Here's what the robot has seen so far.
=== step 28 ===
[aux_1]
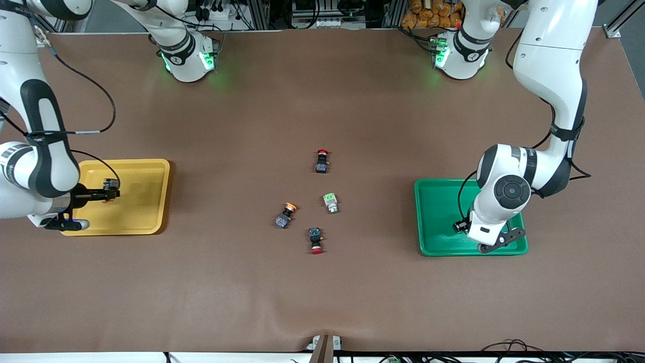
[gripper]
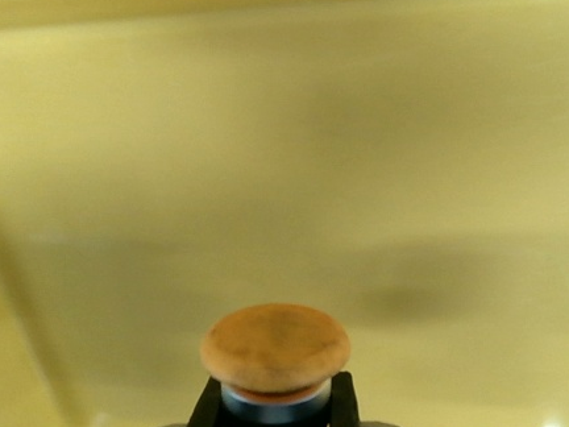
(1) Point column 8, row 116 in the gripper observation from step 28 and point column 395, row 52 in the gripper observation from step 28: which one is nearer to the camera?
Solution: Point column 395, row 52 in the gripper observation from step 28 is closer.
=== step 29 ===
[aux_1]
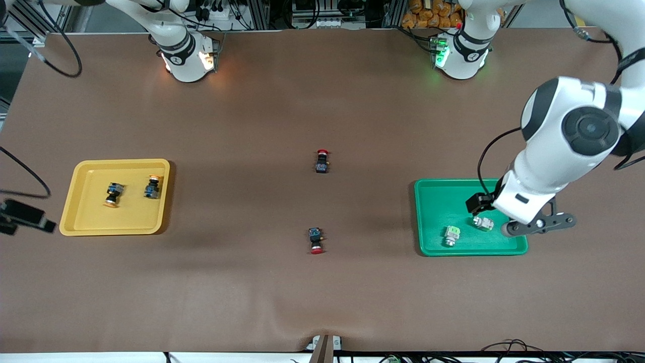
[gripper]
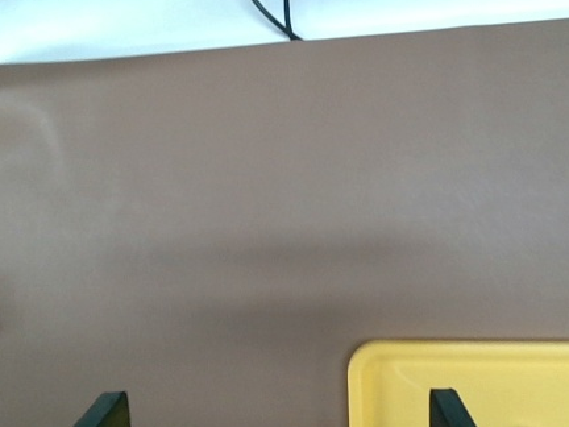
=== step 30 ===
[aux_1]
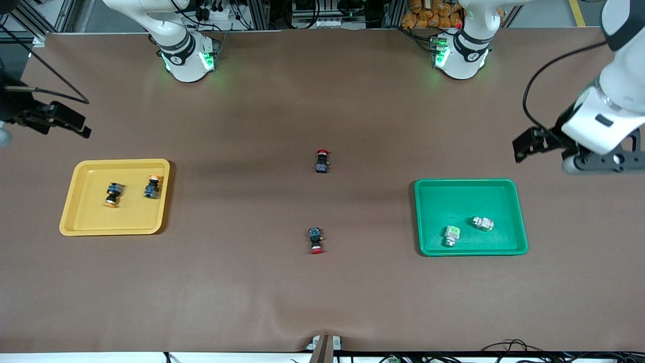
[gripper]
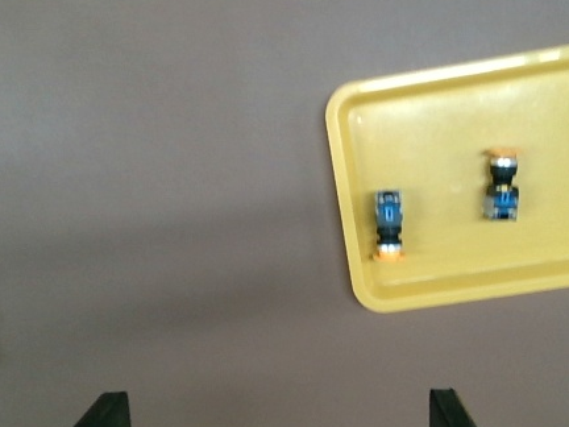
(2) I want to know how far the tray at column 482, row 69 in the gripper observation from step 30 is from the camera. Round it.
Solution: 54 centimetres.
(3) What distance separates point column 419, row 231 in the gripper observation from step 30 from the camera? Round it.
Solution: Depth: 60 centimetres.
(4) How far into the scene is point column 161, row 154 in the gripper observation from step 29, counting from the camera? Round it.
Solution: 64 centimetres.
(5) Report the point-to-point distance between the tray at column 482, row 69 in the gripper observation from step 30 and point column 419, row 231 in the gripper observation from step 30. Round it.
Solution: Somewhere around 20 centimetres.
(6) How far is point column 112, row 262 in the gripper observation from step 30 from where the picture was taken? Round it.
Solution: It's 65 centimetres away.
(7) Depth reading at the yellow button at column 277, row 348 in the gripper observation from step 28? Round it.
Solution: Approximately 13 centimetres.
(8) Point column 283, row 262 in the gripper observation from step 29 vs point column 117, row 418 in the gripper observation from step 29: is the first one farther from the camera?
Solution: yes
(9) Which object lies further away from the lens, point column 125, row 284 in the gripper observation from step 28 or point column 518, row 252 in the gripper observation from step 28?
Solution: Probably point column 125, row 284 in the gripper observation from step 28.
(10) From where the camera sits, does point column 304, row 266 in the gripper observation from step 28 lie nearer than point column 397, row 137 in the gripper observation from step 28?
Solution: no
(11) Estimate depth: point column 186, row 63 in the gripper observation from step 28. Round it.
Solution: Depth: 17 centimetres.
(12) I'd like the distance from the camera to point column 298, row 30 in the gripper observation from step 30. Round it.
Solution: 58 centimetres.
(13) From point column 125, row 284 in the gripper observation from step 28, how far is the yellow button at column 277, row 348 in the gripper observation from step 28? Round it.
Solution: About 11 centimetres apart.
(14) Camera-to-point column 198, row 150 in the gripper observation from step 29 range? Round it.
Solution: Around 62 centimetres.
